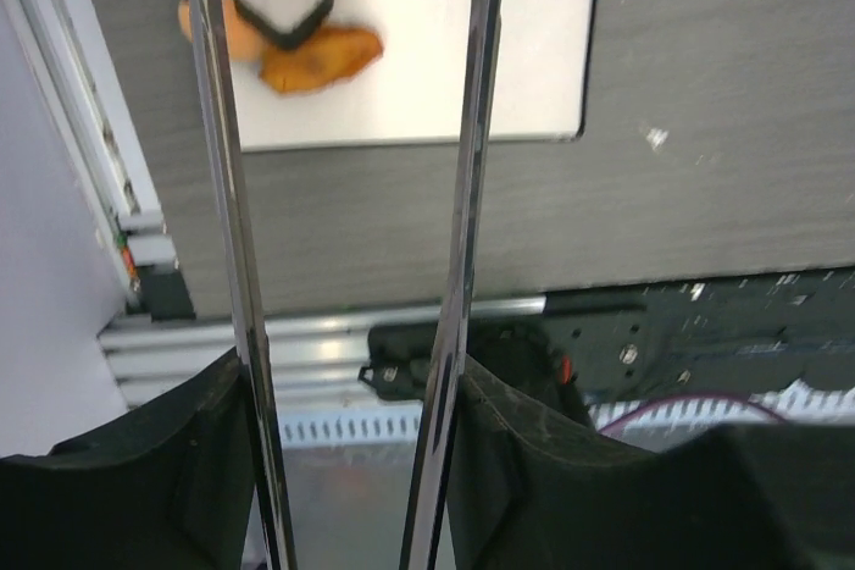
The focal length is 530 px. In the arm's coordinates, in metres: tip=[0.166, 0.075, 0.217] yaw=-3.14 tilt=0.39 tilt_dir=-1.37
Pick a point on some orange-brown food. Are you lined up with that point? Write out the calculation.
Orange-brown food: pixel (340, 50)
Spot straight below the gripper: (379, 154)
Gap right in the picture ≈ -0.020 m
Gap up in the picture ≈ 0.063 m
Picture right, in the arm's axes = (cos(yaw), sin(yaw)) = (cos(-3.14), sin(-3.14)) = (-1.000, -0.002)
Picture up, in the arm's axes = (-sin(yaw), cos(yaw)) = (0.002, -1.000)
Move = gap right * picture right + gap up * picture up = -0.020 * (-1.000, -0.002) + 0.063 * (0.002, -1.000) = (0.020, -0.063) m
New position = tip + move = (0.166, 0.075) + (0.020, -0.063) = (0.186, 0.012) m
Distance to move = sqrt(0.020^2 + (-0.063)^2) = 0.066 m
Lined up (within 0.02 m)? 0.066 >= 0.02, so no
